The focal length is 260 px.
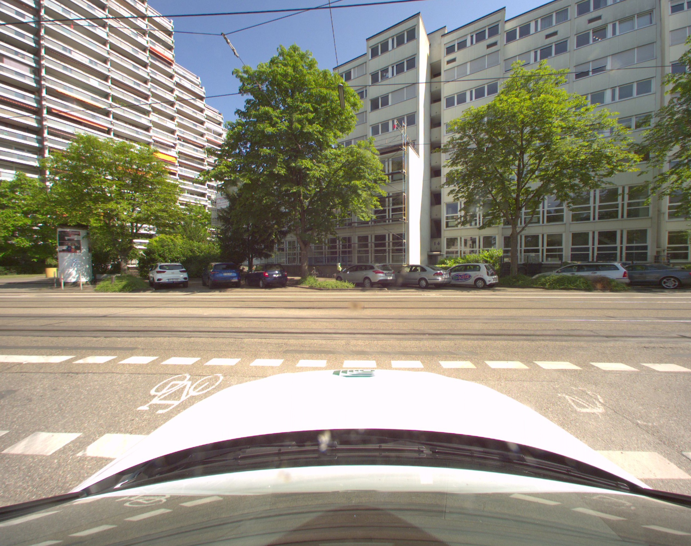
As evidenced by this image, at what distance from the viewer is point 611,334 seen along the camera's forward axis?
515cm

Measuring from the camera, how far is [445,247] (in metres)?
28.3

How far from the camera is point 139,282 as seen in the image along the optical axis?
51.4ft

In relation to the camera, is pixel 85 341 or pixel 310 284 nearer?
pixel 85 341

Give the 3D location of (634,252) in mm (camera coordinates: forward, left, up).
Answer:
(22115, -24270, 1577)

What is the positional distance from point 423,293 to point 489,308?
470 cm

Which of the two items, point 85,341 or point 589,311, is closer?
point 85,341

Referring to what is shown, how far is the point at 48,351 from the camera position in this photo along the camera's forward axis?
4.54 metres

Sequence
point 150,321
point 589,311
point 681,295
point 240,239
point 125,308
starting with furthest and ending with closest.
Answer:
1. point 240,239
2. point 681,295
3. point 125,308
4. point 589,311
5. point 150,321

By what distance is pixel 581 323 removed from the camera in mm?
6123

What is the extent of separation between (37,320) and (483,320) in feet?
39.2

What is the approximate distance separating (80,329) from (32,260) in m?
47.6

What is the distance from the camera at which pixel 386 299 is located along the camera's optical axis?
10.7 meters

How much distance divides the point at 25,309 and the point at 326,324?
36.3 feet

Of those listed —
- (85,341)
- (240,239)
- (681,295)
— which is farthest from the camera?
(240,239)

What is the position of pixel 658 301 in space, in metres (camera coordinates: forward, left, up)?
(9.27, -11.05, -1.07)

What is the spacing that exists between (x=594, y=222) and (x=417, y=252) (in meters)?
15.7

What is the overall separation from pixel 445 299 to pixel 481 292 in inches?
174

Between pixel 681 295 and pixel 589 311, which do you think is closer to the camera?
pixel 589 311

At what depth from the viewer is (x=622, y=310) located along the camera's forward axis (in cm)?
772

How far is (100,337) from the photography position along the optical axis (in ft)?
17.6

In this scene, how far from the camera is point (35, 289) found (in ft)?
57.0

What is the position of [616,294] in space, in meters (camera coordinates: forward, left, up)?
(11.71, -12.05, -1.04)
